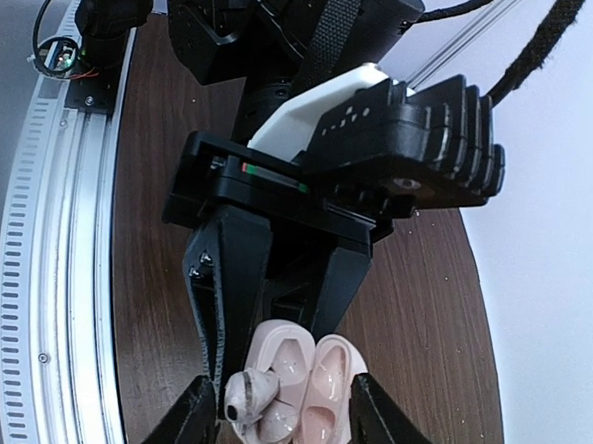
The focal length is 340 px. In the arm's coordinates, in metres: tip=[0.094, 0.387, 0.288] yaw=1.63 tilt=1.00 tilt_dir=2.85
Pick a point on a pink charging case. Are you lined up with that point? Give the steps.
Pink charging case: at (307, 415)
Spot straight below the gripper: (271, 391)
Error right in the image ≈ 0.014 m
Error up in the image ≈ -0.010 m
Image right, in the arm's axes = (cos(yaw), sin(yaw)) = (cos(1.63), sin(1.63)) = (-0.059, 0.998)
Image up, in the arm's axes = (-sin(yaw), cos(yaw)) = (-0.998, -0.059)
Move = error right × image right + error up × image up = 0.014 × (-0.059, 0.998) + (-0.010) × (-0.998, -0.059) = (0.009, 0.015) m
Target = tip + move = (0.094, 0.387) + (0.009, 0.015) = (0.103, 0.402) m
Distance to move = √(0.009² + 0.015²) = 0.017 m
Lined up (within 0.02 m)? 0.017 < 0.02, so yes
